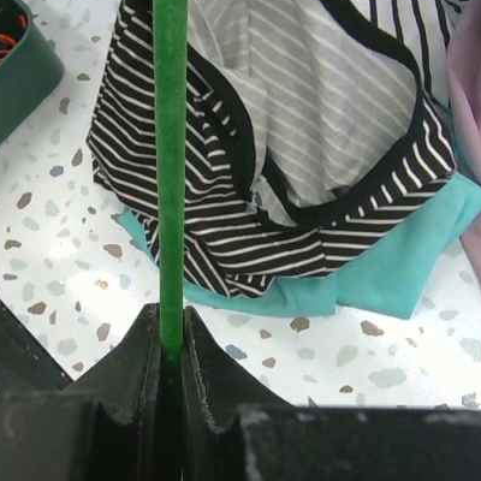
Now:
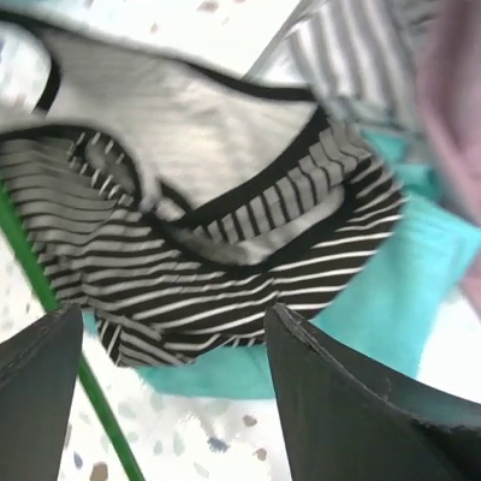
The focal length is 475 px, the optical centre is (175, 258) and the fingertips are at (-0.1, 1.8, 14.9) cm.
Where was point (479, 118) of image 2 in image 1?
out of view
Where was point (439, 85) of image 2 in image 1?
[469, 58]
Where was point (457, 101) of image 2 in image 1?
out of view
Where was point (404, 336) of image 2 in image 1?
[405, 274]
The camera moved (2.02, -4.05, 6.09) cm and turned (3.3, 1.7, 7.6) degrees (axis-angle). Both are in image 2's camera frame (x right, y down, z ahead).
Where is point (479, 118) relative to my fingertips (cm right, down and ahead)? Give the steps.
Same point in image 1: out of view, so can't triangulate
Depth ≈ 25.3 cm
Right of the camera ≈ 16.4 cm
Down from the camera ≈ -7.6 cm
Offset = (right, down, depth) − fingertips = (16.4, -7.6, 25.3) − (-0.1, 1.8, 14.9) = (16.5, -9.4, 10.4) cm
Between the fingers? no
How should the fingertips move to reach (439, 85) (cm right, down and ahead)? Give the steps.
Same point in image 1: (469, 58)
Lens distortion: too large to triangulate
Depth ≈ 23.7 cm
Right of the camera ≈ 13.4 cm
Down from the camera ≈ -8.7 cm
Offset = (right, down, depth) − fingertips = (13.4, -8.7, 23.7) − (-0.1, 1.8, 14.9) = (13.5, -10.5, 8.8) cm
Between the fingers? no
